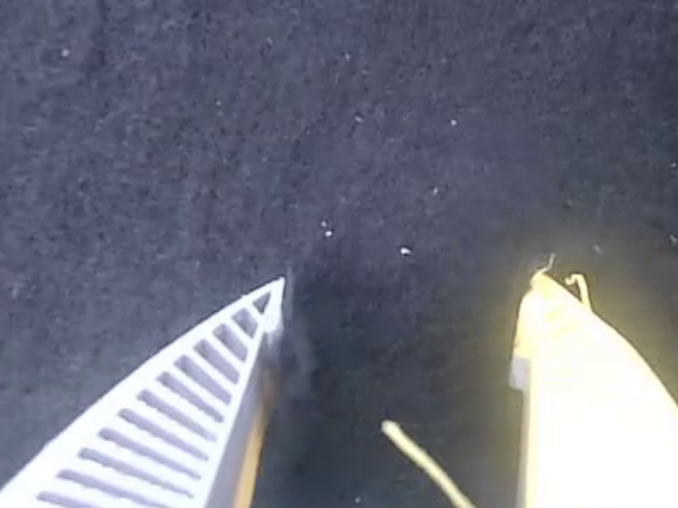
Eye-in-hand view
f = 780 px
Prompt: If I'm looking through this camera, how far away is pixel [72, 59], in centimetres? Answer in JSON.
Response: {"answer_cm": 13.1}

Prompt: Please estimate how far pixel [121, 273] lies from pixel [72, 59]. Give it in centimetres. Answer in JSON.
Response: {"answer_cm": 3.7}

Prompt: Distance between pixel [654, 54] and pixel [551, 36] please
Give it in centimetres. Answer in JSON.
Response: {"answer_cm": 1.9}

